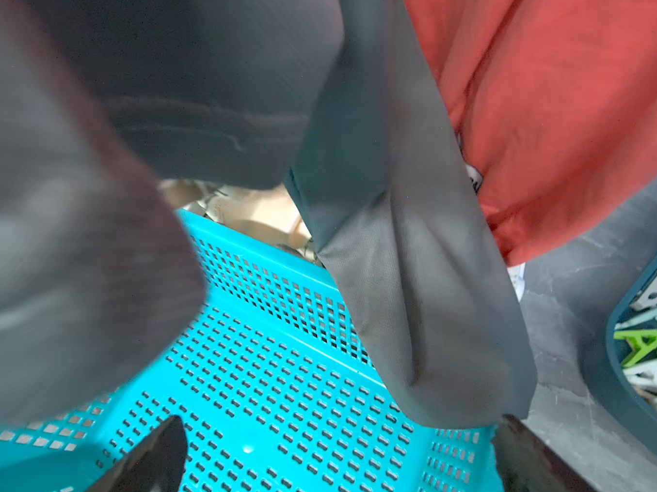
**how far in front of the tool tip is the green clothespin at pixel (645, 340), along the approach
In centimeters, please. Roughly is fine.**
16 centimeters

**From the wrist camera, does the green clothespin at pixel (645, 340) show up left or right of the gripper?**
right

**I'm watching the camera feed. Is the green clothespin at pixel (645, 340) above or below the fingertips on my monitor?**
above

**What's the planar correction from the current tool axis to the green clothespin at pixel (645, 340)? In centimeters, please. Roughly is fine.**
27 centimeters right / 11 centimeters down

